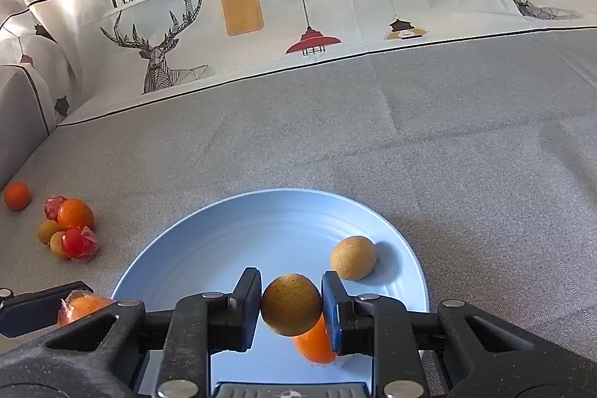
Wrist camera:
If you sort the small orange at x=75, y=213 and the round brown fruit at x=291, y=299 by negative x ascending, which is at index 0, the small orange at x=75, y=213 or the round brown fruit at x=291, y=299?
the round brown fruit
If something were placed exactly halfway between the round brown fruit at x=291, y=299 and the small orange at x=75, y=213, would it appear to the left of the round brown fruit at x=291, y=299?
yes
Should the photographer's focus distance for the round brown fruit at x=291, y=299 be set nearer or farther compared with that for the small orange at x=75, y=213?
nearer
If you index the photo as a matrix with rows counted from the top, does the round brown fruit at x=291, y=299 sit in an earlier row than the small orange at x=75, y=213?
no
